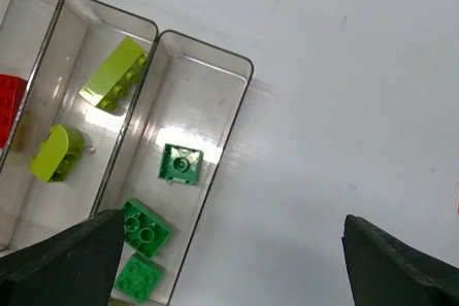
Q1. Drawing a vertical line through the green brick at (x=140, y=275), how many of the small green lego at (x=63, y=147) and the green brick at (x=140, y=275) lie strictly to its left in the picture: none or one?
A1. One.

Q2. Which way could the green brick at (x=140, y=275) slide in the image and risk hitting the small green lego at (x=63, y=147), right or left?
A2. Left.

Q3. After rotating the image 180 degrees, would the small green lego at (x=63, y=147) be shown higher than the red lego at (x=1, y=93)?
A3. Yes.

